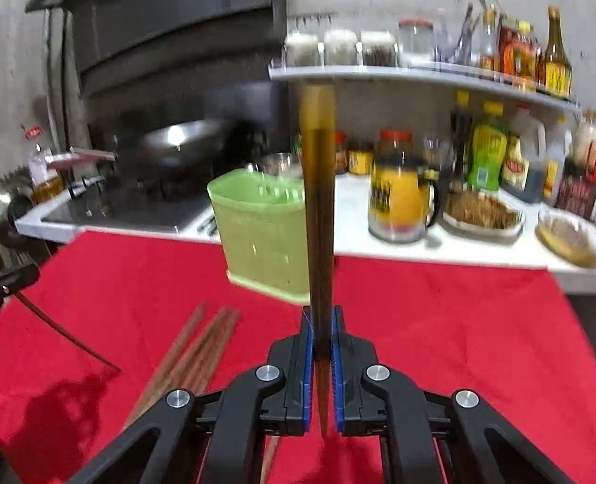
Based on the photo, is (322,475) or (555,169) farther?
(555,169)

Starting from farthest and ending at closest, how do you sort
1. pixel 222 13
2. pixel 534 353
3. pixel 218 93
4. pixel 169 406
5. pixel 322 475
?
pixel 218 93 → pixel 222 13 → pixel 534 353 → pixel 322 475 → pixel 169 406

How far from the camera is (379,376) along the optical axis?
0.235ft

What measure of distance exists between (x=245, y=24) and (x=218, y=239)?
61.1 centimetres

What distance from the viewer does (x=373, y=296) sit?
0.36m

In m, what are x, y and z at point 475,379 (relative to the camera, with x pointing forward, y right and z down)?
(0.231, 0.179, 0.143)

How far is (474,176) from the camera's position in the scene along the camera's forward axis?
0.66m

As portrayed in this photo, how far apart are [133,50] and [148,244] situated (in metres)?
0.76

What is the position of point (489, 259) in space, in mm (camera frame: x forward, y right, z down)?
(402, 314, 28)

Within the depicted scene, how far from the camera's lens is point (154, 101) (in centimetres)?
83.9

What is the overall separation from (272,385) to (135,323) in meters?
0.35

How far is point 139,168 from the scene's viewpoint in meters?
0.60

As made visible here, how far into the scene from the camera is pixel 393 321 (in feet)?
1.04

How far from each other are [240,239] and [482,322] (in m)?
0.32

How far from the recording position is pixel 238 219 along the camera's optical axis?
1.112 ft

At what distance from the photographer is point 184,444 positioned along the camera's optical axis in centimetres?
5.1

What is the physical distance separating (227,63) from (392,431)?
91.7cm

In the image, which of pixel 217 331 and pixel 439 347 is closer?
pixel 439 347

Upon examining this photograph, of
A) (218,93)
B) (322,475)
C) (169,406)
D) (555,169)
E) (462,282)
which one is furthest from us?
(218,93)

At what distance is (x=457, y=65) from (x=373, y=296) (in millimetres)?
562

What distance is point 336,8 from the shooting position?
22.75 inches

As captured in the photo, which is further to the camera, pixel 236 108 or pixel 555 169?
pixel 236 108

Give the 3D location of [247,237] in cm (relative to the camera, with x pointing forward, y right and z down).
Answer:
(34.7, -6.1, -0.6)
